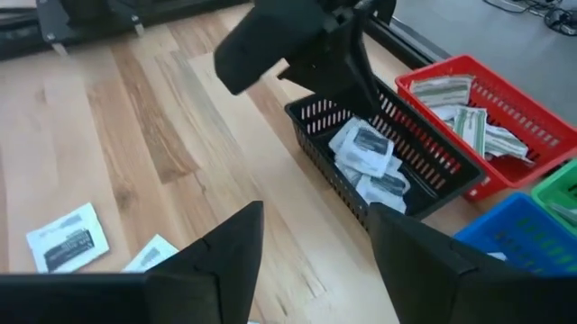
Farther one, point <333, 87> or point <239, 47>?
Point <333, 87>.
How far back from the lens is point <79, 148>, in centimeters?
Around 31.0 cm.
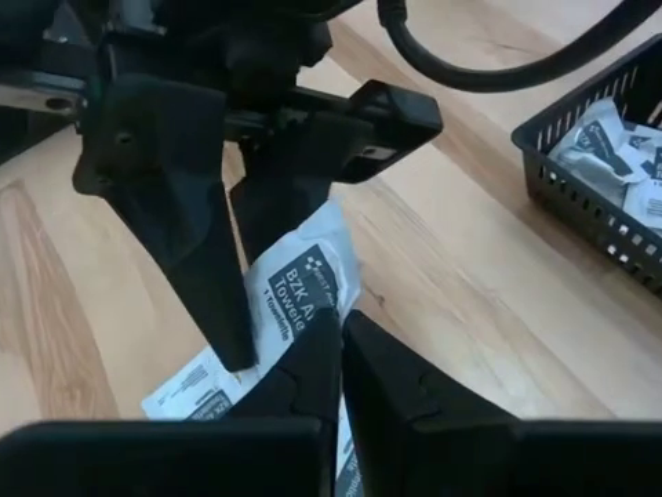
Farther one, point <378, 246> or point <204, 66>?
Point <378, 246>.
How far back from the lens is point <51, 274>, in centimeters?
Around 31.6 cm.
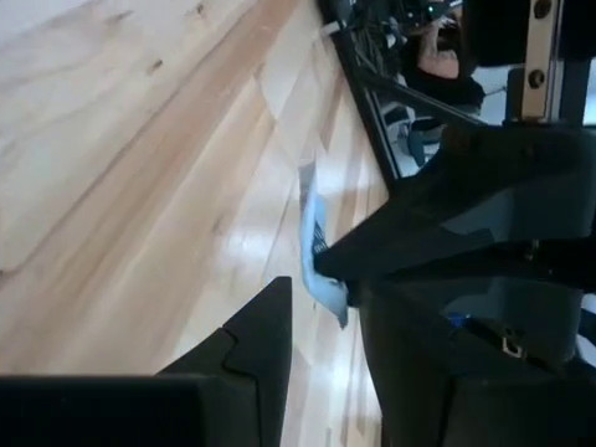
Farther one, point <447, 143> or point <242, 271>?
Point <242, 271>.
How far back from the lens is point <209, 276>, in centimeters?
Around 21.6 cm.
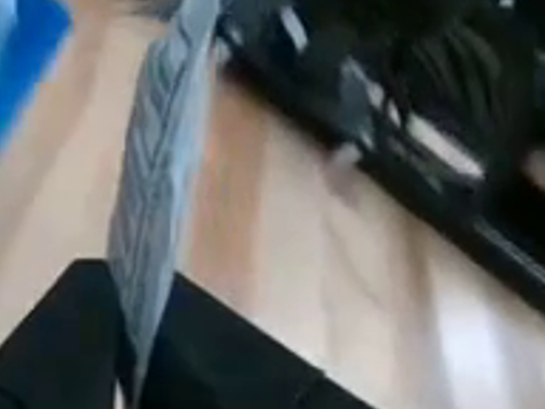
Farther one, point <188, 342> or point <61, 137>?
Point <61, 137>.
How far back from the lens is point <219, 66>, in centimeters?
Around 59.0 cm.
